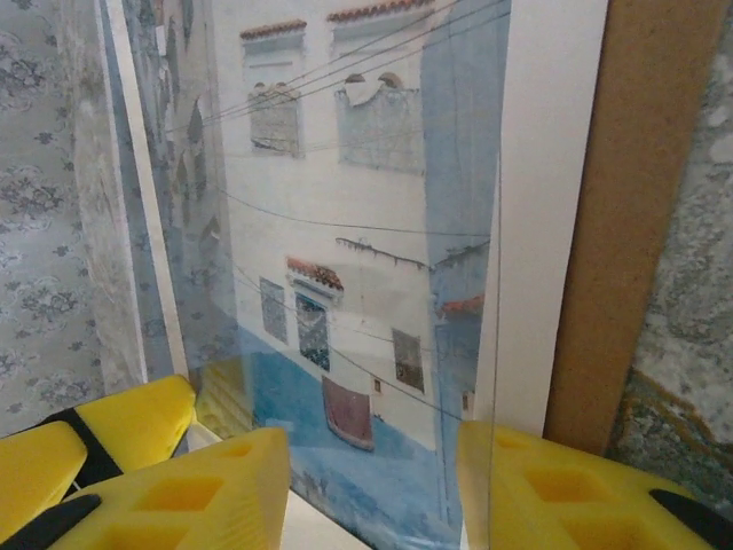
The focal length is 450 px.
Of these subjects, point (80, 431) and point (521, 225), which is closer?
point (521, 225)

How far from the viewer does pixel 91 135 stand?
1.064 feet

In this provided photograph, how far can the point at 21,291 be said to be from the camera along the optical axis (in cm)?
44.7

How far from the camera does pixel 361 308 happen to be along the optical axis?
12.0 centimetres

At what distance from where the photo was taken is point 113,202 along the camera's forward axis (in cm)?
30.6

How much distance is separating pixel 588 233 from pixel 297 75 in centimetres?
9.0

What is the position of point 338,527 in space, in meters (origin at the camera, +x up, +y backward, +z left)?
(-0.085, -0.149, 0.010)

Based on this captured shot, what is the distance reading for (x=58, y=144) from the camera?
0.428 m

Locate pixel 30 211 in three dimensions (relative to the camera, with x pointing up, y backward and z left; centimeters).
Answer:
(6.2, -43.0, 32.8)

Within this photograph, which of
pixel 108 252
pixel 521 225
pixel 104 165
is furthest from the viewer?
pixel 108 252

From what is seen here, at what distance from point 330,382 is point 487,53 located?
0.322 ft

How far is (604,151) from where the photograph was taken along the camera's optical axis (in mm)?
69

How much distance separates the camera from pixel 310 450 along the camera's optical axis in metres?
0.154

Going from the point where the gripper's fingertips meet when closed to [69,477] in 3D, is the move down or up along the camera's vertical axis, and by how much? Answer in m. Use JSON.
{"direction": "down", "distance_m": 0.026}

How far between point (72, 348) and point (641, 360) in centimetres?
57.2

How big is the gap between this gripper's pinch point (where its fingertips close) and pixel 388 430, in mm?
28

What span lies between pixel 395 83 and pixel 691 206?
6.2 centimetres

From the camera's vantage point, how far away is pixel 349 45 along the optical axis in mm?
106

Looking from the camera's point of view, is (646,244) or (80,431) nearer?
(646,244)

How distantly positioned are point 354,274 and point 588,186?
64 mm

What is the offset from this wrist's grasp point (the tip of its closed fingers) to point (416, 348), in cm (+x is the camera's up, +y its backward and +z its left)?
(1.8, -1.4, -1.0)

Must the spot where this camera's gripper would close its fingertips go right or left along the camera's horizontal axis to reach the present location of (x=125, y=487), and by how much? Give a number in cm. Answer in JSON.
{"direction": "left", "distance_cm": 3.8}

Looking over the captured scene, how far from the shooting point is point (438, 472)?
0.109m

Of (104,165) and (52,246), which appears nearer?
(104,165)

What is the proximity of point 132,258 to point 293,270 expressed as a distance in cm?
20.2

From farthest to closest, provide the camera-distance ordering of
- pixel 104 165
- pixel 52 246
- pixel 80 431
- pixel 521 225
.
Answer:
pixel 52 246, pixel 104 165, pixel 80 431, pixel 521 225

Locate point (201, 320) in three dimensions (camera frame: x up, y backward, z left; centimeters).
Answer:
(-2.1, -21.3, 8.0)
